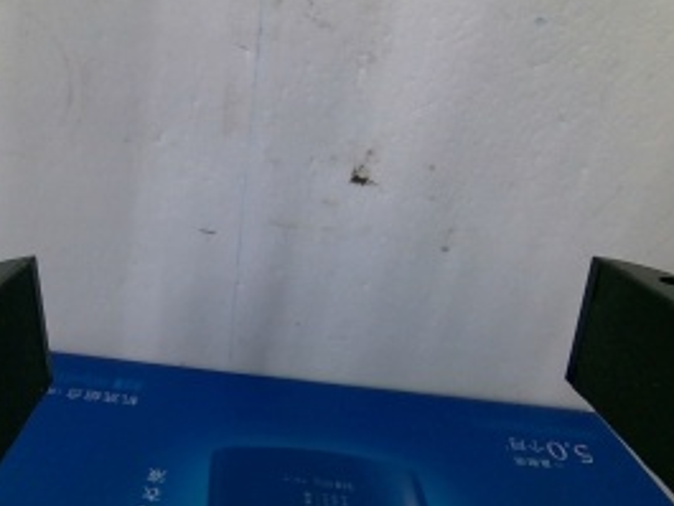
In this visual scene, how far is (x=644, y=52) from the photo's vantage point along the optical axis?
0.20 meters

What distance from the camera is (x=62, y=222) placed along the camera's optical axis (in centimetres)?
19.0

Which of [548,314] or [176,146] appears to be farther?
[548,314]

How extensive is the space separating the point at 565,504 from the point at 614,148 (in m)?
0.12

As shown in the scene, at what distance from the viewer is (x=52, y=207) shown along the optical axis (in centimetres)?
18.7

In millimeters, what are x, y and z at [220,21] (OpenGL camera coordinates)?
(-38, 74, -174)

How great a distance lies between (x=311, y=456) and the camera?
0.18 meters

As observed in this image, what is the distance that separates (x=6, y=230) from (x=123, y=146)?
55 mm

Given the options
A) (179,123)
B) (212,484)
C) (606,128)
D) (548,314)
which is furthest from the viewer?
(548,314)

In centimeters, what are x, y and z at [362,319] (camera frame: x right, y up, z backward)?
(0.9, -2.6, -21.9)

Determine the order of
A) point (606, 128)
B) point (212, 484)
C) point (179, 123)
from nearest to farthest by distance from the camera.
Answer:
point (212, 484) < point (179, 123) < point (606, 128)

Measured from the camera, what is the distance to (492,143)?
0.20 m

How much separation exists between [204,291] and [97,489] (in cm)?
8.0

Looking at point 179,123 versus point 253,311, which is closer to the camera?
point 179,123

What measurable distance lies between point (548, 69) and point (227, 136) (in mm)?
108

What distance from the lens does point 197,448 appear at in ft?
0.57

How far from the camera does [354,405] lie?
216mm

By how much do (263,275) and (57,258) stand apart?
0.08 metres

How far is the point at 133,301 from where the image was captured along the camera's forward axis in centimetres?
20.4

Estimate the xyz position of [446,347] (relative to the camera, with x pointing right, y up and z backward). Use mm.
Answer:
(42, -38, -227)

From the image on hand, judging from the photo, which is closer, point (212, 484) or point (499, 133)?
point (212, 484)

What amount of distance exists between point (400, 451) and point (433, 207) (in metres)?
0.09

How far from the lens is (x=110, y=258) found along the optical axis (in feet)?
0.65
